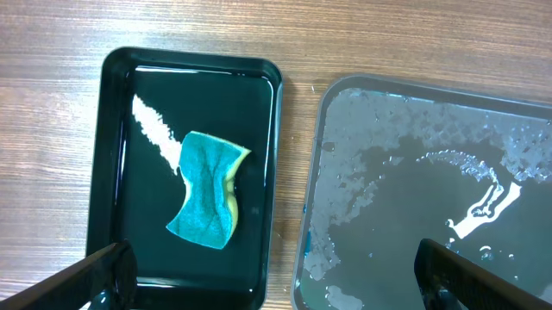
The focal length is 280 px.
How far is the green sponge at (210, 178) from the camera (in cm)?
29.6
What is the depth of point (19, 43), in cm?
32.0
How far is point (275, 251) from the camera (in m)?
0.327
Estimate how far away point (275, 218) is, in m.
0.328
